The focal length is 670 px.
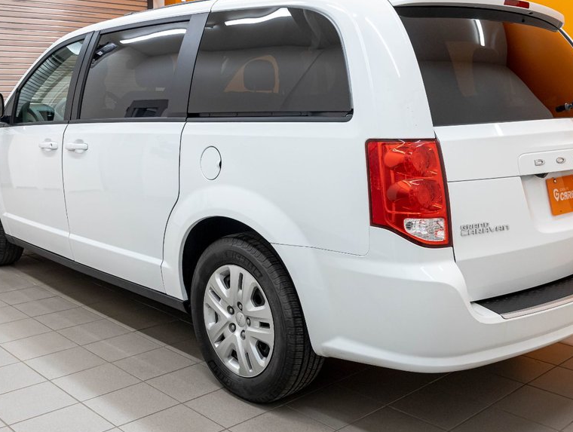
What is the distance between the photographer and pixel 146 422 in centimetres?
252

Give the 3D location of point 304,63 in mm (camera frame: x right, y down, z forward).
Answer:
(63, -542, 2362)

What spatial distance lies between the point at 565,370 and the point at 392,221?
1.44 m

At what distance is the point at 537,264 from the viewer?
2.22 metres

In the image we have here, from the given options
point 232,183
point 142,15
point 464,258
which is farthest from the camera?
point 142,15

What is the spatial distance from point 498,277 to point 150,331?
1986mm

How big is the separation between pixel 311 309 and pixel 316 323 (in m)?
0.05

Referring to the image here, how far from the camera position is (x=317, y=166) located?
222cm

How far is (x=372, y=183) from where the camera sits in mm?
2072

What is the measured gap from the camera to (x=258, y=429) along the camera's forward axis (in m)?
2.46

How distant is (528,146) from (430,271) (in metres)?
0.59

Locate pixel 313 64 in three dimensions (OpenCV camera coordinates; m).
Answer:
(0.09, -0.53, 2.33)

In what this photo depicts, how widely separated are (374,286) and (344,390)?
0.83 meters

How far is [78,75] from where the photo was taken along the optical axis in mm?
3533

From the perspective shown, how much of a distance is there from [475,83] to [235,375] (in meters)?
1.43

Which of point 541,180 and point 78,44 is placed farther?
point 78,44

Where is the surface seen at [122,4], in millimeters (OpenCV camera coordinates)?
(-2262, -2924, 9191)

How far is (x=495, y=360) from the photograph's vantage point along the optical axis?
2102mm

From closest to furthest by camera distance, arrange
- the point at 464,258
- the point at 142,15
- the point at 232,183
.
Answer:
the point at 464,258 < the point at 232,183 < the point at 142,15

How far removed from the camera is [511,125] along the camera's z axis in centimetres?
221

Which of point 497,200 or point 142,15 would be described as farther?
point 142,15

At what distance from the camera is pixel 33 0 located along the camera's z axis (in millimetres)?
8316
